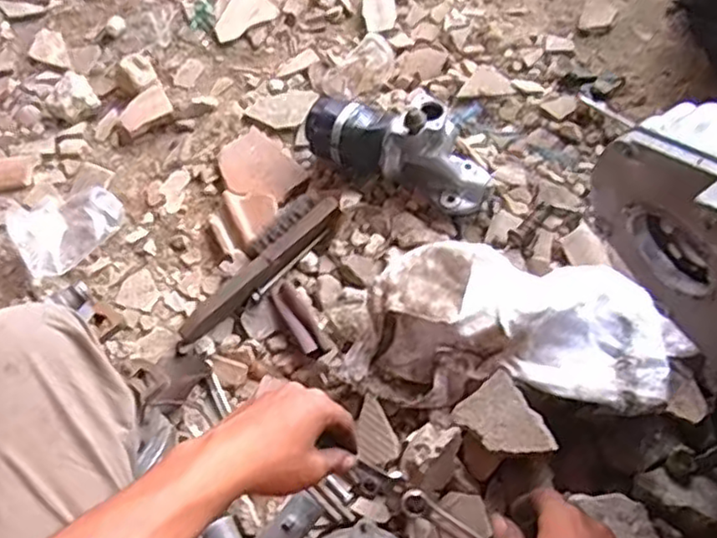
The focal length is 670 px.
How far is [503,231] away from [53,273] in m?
0.534

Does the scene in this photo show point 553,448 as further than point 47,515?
Yes

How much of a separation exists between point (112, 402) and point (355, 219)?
0.426m

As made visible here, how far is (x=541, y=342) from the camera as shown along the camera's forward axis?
67.2cm

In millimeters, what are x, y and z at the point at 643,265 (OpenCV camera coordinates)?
(217, -3, 510)

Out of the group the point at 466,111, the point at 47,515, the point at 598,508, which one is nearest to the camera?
the point at 47,515

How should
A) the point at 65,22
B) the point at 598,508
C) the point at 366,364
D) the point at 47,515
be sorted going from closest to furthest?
the point at 47,515 → the point at 598,508 → the point at 366,364 → the point at 65,22

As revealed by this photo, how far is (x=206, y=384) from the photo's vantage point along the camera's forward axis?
2.433 feet

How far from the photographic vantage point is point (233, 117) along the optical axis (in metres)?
0.898

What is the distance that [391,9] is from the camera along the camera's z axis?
0.971m

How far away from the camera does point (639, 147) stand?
0.425 meters

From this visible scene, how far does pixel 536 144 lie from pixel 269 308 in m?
0.403

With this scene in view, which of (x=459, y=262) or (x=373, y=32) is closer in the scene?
(x=459, y=262)

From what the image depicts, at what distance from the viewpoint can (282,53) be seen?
963 millimetres

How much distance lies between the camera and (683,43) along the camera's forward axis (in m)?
0.913

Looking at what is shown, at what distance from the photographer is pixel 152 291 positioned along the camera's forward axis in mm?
795

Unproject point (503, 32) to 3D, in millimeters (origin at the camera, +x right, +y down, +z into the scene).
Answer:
(205, -335, 944)

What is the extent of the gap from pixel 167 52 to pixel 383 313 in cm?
53.3

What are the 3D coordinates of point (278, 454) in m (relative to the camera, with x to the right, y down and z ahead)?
(-0.054, 0.125, 0.450)

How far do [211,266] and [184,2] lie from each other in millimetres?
445

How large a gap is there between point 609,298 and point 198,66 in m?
0.639

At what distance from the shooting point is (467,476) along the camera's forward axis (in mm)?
680

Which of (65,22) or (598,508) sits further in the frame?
(65,22)
